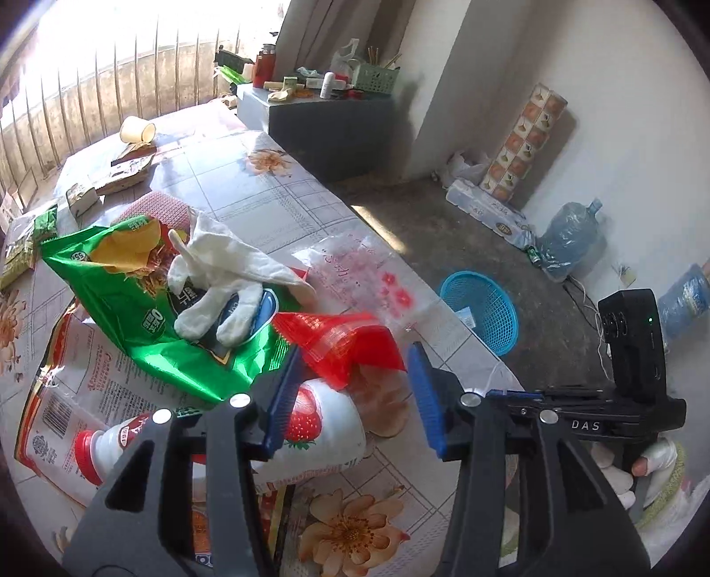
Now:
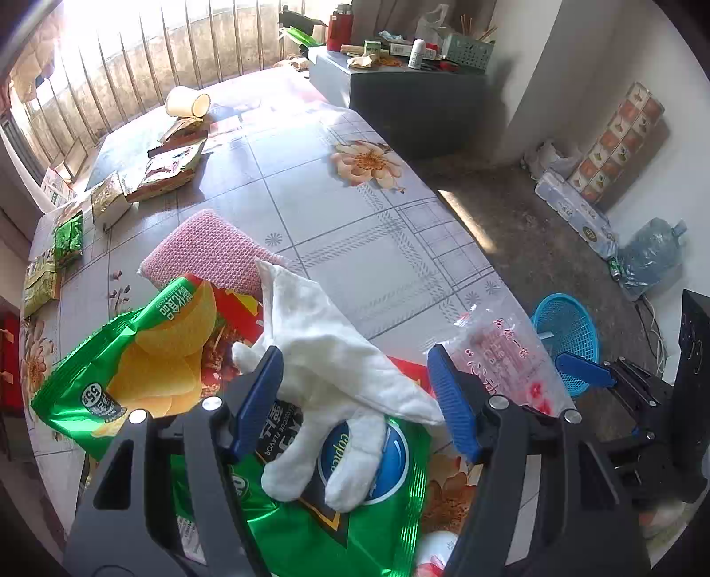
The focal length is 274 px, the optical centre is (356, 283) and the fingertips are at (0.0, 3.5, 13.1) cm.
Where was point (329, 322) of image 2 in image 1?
[229, 237]
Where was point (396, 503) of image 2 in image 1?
[267, 336]
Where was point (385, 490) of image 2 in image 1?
[260, 326]
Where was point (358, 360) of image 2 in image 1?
[245, 252]
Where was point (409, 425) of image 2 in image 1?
[279, 288]
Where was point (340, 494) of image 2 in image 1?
[226, 328]
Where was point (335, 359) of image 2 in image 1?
[228, 248]
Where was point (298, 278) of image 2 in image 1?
[213, 220]
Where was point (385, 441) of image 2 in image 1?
[262, 298]
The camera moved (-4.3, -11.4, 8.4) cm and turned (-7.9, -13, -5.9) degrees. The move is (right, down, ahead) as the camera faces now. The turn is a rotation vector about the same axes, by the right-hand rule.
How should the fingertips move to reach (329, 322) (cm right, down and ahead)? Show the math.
In image 1: (229, 237)
Lens distortion: small
Corrected for the turn = (229, 237) rotated by (7.9, 13, 5.9) degrees = (302, 192)
Parallax in y = 192 - 322 = -130 px
Pixels from centre = 192 - 283 = -91 px
Depth = (focal length · move down - pixels from centre · move ahead) / parallax = (274 · (-11.4) - (-91) · 8.4) / (-130) = (-3123.6 - (-764.4)) / (-130) = -2359.2 / (-130) = 18.1 cm
Right of the camera = (x - centre x) · depth / focal length = (329 - 356) · 18.1 / 274 = -1.8 cm
Down from the camera = (y - centre y) · depth / focal length = (322 - 283) · 18.1 / 274 = 2.6 cm
Offset = (right, down, depth) - fingertips = (-1.8, 2.6, 18.1) - (0.0, 3.5, 13.1) = (-1.8, -0.9, 5.0) cm
Between the fingers? no
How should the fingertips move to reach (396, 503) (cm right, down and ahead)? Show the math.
In image 1: (267, 336)
Lens distortion: too large to triangulate
Depth ≈ 11.3 cm
Right of the camera ≈ 2.2 cm
Down from the camera ≈ 12.2 cm
Offset = (right, down, depth) - fingertips = (2.2, 12.2, 11.3) - (0.0, 3.5, 13.1) = (2.2, 8.7, -1.8) cm
Between the fingers? no
